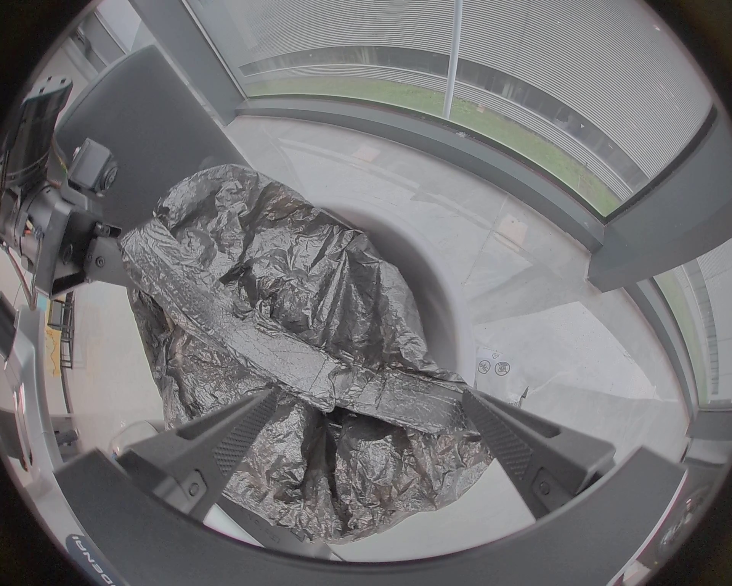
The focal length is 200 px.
Depth comparison of pixel (522, 416) and pixel (403, 214): the farther is pixel (403, 214).
Pixel (403, 214) lies at a distance from pixel (522, 416) of about 395 mm.
